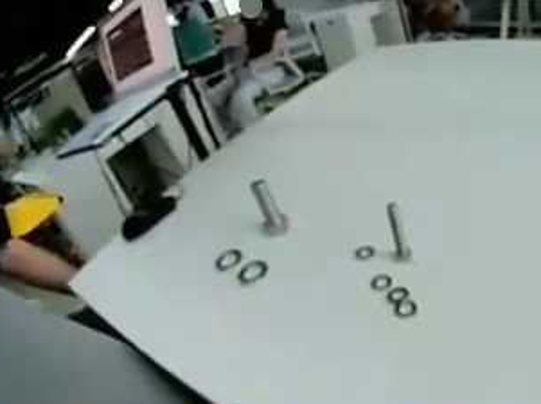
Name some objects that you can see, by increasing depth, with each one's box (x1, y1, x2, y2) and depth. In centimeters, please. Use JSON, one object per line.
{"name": "metal bolt", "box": [386, 203, 412, 262], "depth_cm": 35.1}
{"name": "metal bolt", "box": [252, 180, 289, 235], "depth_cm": 45.2}
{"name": "white desk", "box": [13, 75, 217, 255], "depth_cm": 214.0}

